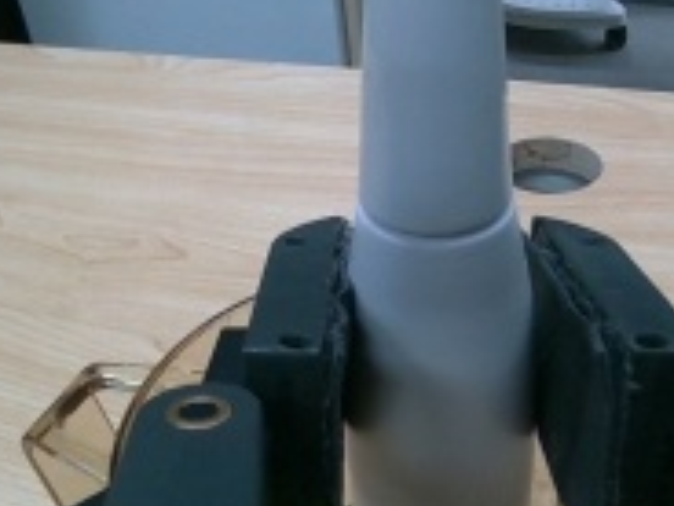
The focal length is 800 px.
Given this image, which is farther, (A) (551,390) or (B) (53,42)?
(B) (53,42)

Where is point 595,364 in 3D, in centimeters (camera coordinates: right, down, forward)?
(2.5, 1.1, 7.6)

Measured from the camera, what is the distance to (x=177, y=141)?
0.420 metres

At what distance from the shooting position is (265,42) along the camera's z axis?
1.506 m

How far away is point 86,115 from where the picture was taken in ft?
1.495

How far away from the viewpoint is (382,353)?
8.9 centimetres

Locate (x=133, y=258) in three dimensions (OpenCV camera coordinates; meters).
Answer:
(-0.085, 0.002, 0.340)

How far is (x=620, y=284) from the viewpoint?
86 mm

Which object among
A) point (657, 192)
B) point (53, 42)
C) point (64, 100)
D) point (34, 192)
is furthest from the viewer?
point (53, 42)

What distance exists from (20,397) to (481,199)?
0.241 m

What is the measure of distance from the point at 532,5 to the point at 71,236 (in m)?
1.536

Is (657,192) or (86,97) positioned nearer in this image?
(657,192)

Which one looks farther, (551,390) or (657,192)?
(657,192)

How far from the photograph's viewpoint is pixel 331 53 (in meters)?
1.473

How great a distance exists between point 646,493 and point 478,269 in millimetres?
27

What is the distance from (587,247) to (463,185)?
0.023 meters

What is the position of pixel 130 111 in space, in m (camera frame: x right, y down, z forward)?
(-0.116, -0.080, 0.453)

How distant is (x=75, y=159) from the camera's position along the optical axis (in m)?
0.414

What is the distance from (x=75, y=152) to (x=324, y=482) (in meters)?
0.377

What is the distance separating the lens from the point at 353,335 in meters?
0.091

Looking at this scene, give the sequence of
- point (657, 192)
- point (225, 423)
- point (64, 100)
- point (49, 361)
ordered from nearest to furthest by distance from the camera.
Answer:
1. point (225, 423)
2. point (49, 361)
3. point (657, 192)
4. point (64, 100)

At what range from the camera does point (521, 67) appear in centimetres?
167.7

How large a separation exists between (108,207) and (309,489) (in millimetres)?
316
